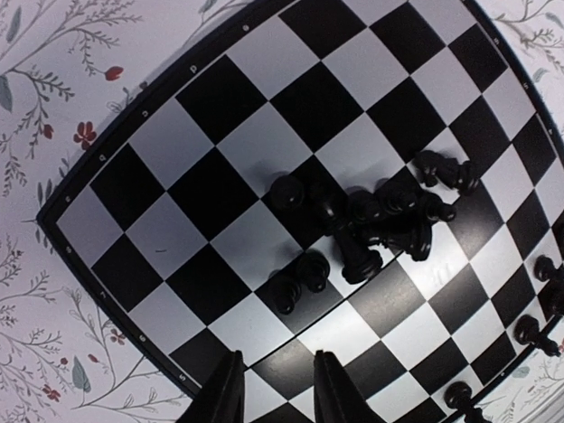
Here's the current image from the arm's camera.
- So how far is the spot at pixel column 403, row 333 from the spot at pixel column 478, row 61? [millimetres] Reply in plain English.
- The direct distance between the spot at pixel column 403, row 333 and the spot at pixel column 478, row 61 works out to 154 millimeters.
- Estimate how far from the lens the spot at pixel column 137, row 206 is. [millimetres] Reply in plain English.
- From the viewpoint of this photo, the spot at pixel column 137, row 206 is 138 millimeters away.
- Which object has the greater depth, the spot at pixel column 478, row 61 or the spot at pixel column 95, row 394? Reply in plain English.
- Between the spot at pixel column 478, row 61 and the spot at pixel column 95, row 394, the object deeper in the scene is the spot at pixel column 95, row 394.
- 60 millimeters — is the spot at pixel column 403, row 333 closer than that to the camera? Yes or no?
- No
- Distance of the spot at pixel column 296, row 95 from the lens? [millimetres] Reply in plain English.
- From the lens, the spot at pixel column 296, row 95 is about 133 millimeters away.
